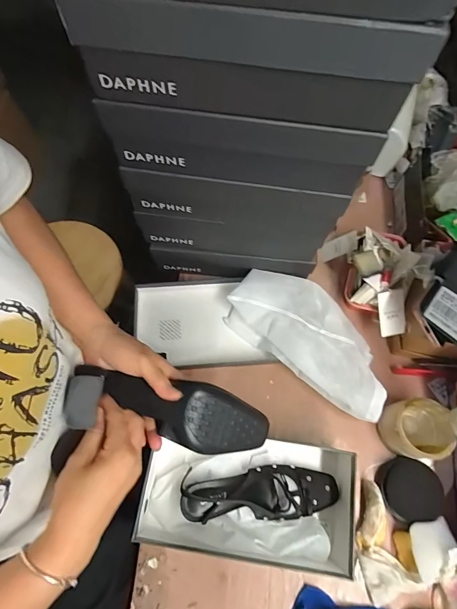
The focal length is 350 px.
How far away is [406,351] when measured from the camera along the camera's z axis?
2.027 feet

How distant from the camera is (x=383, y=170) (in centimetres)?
76.7

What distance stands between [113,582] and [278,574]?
242 mm

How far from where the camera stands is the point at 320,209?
46.7cm

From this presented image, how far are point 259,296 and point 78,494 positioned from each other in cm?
42.5

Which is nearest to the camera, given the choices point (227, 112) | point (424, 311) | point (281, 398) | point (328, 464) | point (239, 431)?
point (227, 112)

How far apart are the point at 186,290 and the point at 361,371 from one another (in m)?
0.344

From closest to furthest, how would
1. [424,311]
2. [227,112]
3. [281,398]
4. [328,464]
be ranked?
[227,112], [424,311], [328,464], [281,398]

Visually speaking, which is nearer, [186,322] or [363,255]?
[363,255]

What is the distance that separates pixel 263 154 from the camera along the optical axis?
15.26 inches

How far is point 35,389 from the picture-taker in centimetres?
29.3

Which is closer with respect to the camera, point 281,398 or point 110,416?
point 110,416

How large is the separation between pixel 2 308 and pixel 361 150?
0.363 meters

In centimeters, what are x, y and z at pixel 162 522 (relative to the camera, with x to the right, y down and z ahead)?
(-10.1, 33.5, 53.7)

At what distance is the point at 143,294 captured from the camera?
66.8cm

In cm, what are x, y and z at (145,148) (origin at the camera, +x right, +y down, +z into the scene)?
(-9.6, -18.1, 40.4)

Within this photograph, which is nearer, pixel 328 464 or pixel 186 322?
pixel 328 464

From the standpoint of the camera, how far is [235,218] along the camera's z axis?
511 millimetres

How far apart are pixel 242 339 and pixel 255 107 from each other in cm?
40.5

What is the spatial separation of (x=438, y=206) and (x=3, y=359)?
0.707 m

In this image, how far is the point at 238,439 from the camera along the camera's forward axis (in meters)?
0.413

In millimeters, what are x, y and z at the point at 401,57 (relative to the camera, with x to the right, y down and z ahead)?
(137, -195, 276)

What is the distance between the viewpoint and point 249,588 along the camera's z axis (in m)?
0.515
